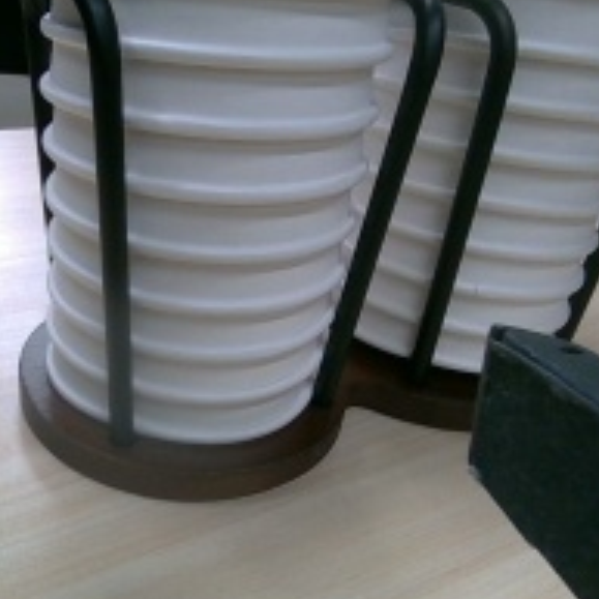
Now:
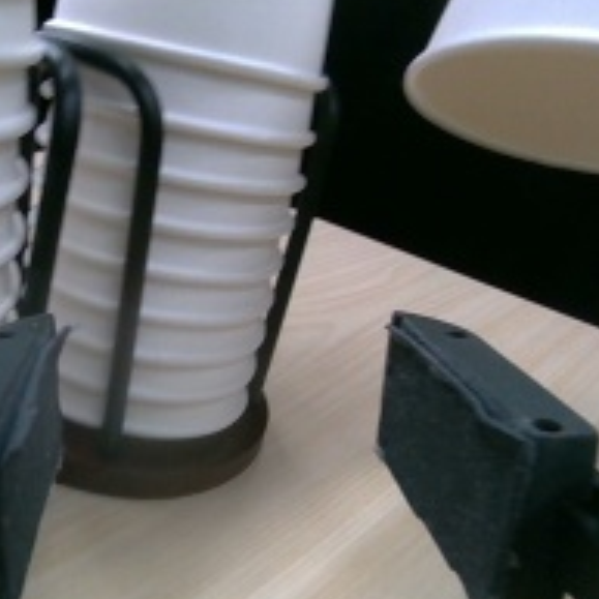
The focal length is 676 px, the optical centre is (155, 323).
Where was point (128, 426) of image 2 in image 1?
[438, 357]
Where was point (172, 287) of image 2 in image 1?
[502, 219]
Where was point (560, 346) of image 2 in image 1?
out of view
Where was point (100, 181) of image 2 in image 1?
[443, 114]
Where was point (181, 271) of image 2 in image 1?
[514, 203]
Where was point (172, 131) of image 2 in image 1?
[523, 59]
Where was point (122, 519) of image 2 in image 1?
[426, 445]
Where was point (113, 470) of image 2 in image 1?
[419, 397]
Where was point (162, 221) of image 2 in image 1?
[501, 152]
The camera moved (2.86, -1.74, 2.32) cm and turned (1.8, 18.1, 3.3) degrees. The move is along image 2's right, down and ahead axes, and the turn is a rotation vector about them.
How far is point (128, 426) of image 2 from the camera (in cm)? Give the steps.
In image 1: (438, 357)
Lens distortion: small
With the camera's turn undone = (438, 357) rotated by (-1.8, -18.1, -3.3) degrees = (212, 366)
Disparity in x = 212 - 128 = 84 px
Pixels from centre = 212 - 155 = 57 px
Depth = (focal length · move right - pixels from centre · move ahead) / disparity = (676 · 2.86 - 57 · 2.32) / 84 = (1933.36 - 132.24) / 84 = 1801.12 / 84 = 21.4 cm
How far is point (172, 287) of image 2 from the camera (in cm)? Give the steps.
In image 1: (502, 219)
Lens distortion: small
With the camera's turn undone = (502, 219) rotated by (-1.8, -18.1, -3.3) degrees = (257, 238)
Disparity in x = 257 - 172 = 85 px
Pixels from centre = 257 - 155 = 102 px
Depth = (focal length · move right - pixels from centre · move ahead) / disparity = (676 · 2.86 - 102 · 2.32) / 85 = (1933.36 - 236.64) / 85 = 1696.72 / 85 = 20.0 cm
